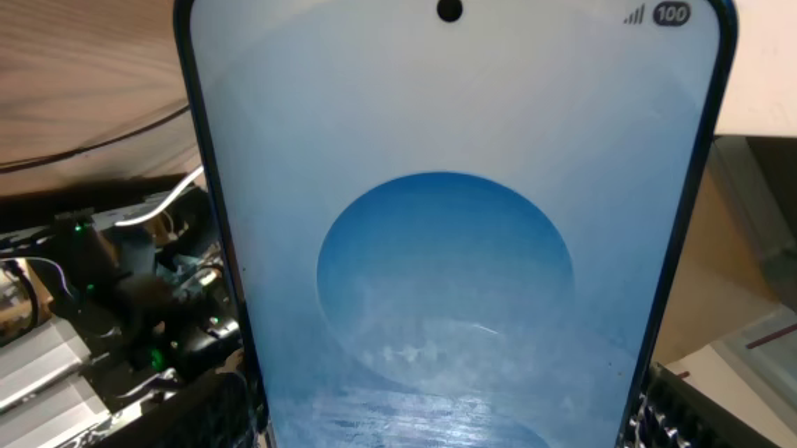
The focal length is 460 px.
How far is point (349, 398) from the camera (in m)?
0.092
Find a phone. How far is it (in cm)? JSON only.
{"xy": [454, 116], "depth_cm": 6.8}
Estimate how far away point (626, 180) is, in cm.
7.1
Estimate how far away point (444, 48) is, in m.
0.064
